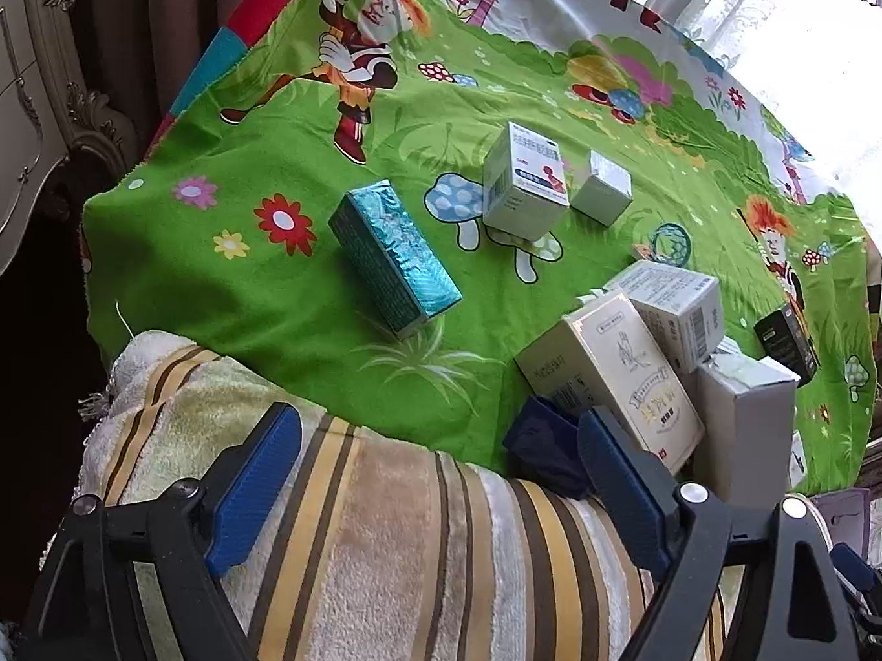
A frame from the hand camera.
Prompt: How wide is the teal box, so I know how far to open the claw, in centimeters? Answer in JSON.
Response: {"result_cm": 3.6}

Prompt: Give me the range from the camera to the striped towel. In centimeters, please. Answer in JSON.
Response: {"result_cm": 9.8}

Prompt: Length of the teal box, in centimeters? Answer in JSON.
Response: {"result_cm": 6.9}

